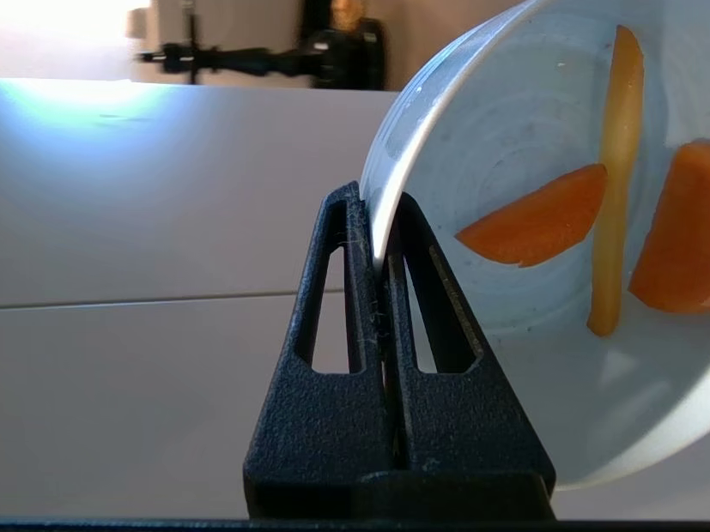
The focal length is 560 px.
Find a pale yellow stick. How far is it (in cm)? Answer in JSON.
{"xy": [626, 69], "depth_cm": 16.3}
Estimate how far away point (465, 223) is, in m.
0.178
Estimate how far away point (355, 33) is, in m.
1.743
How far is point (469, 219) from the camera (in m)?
0.178
